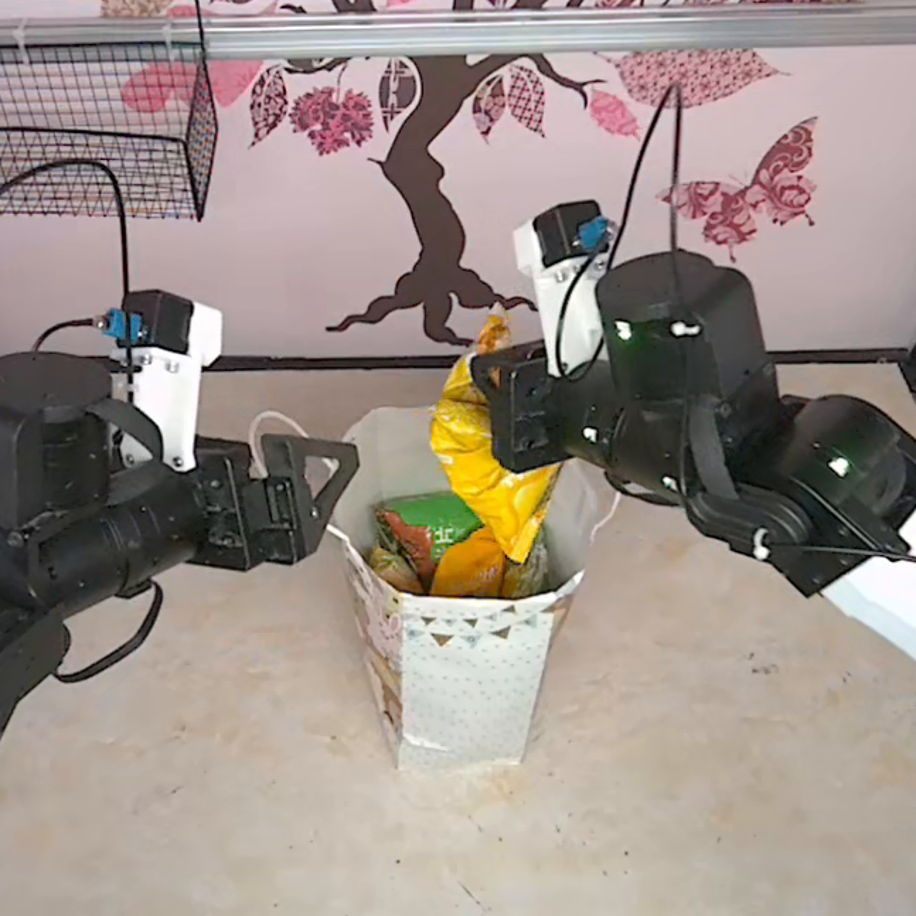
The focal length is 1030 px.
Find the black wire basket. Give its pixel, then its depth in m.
(95, 112), 1.093 m
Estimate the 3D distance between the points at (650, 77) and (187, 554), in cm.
73.3
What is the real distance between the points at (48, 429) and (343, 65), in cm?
68.2
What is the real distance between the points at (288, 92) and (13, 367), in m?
0.652
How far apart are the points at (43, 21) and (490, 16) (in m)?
0.410
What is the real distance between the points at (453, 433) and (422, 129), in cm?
53.6
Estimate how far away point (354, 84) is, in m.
1.005
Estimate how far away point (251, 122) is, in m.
1.043
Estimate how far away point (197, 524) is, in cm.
53.3
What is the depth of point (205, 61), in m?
0.936
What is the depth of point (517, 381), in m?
0.569
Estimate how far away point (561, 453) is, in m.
0.603
